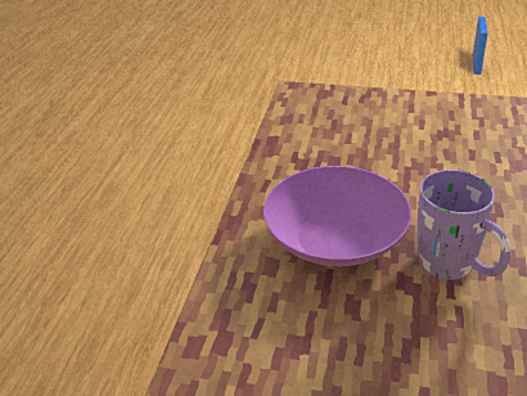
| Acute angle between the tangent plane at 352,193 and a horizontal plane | 43° |
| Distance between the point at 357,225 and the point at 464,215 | 17 cm |
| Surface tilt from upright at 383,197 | 39° |
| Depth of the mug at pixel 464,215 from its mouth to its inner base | 10 cm |
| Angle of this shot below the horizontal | 38° |
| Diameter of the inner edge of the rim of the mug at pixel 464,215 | 7 cm |
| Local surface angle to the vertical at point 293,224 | 54° |
